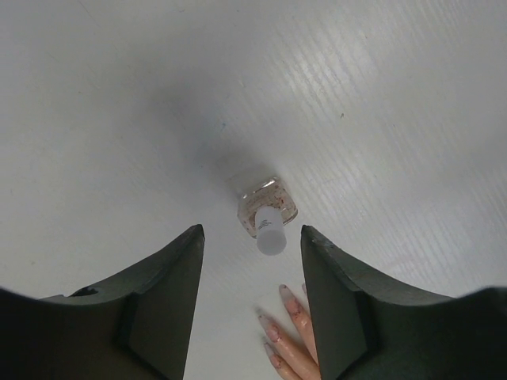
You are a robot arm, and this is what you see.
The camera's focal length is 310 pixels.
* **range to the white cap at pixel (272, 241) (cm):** 16
